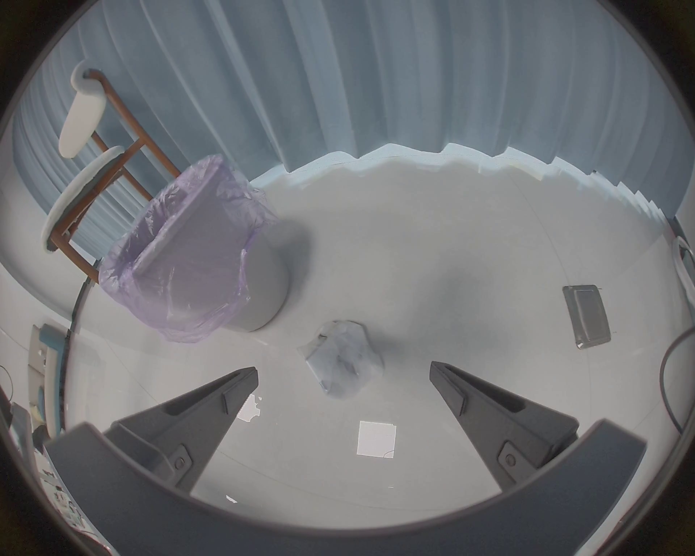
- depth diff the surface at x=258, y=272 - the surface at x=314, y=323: -0.06 m
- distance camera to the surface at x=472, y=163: 0.39 m
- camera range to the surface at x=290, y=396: 0.25 m
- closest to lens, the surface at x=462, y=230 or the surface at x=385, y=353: the surface at x=385, y=353
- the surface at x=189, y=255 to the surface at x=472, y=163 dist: 0.61 m
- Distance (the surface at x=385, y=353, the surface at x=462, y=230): 0.27 m
